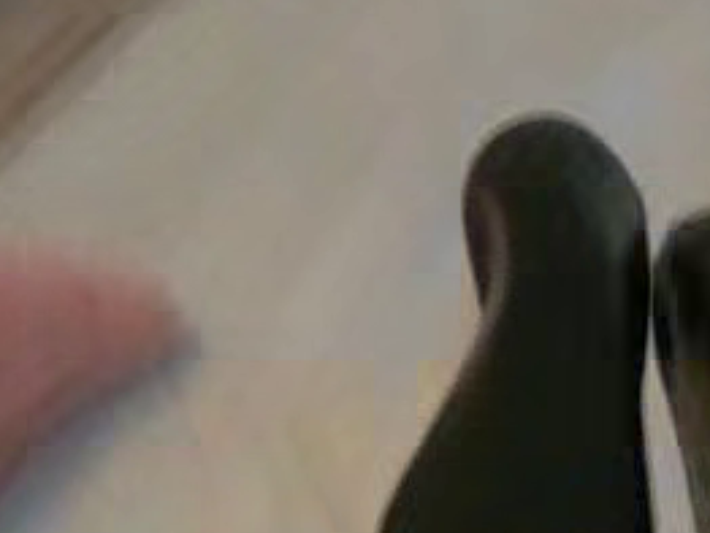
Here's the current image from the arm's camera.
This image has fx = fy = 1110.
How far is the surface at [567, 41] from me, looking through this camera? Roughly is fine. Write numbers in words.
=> Forty-three centimetres.
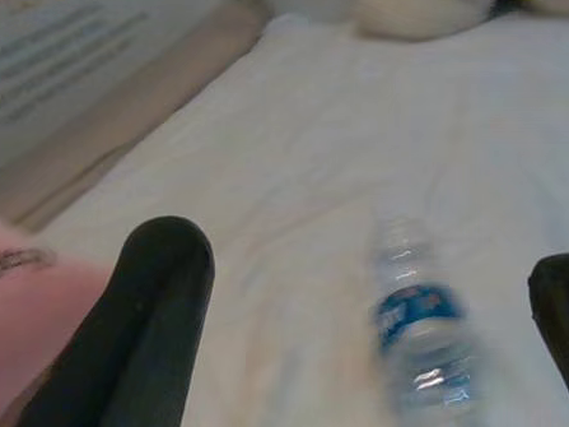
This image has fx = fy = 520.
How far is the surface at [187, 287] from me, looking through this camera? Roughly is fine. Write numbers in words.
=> Nine centimetres.
